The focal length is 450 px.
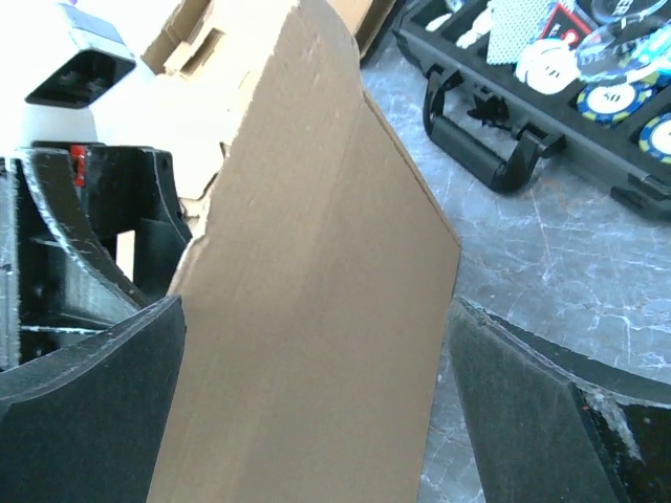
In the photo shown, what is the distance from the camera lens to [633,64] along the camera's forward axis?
0.31 m

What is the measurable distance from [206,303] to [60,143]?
127 millimetres

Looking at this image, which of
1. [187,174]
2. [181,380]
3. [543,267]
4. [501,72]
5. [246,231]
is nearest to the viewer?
[181,380]

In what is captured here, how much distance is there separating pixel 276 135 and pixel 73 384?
0.432ft

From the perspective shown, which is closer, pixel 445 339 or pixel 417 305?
pixel 417 305

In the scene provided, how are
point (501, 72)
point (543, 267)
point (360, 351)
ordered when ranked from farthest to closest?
point (501, 72) → point (543, 267) → point (360, 351)

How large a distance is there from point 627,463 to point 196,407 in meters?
0.13

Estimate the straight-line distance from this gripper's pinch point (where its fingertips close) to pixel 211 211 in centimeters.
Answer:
5.0

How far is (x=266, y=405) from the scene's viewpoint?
0.590ft

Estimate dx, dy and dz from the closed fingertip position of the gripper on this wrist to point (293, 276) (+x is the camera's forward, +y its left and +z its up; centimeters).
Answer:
(4.5, 1.1, 0.7)

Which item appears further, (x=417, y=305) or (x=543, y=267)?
(x=543, y=267)

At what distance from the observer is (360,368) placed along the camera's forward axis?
240 mm

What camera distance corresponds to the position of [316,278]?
0.21 metres

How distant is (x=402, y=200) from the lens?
276mm

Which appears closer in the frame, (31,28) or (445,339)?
(31,28)

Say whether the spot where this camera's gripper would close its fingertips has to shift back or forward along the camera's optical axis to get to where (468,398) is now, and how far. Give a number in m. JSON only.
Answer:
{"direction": "back", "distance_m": 0.021}

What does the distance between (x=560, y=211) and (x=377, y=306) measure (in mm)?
191

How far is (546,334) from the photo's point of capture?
1.047 feet

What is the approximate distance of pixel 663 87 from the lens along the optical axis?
308mm

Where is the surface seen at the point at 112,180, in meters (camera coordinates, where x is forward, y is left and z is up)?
(0.238, 0.119, 0.038)

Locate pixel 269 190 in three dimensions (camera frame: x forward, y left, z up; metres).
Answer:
(0.184, 0.027, 0.025)

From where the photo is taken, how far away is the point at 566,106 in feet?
1.08

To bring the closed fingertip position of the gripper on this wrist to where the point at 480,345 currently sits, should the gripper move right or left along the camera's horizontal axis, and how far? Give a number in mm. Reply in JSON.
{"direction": "right", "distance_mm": 45}

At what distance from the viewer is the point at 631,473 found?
63mm

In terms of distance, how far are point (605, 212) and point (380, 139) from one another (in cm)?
19.8

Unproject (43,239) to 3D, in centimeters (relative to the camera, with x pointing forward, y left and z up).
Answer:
(18.6, 12.4, 0.5)

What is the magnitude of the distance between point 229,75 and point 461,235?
41.6 centimetres
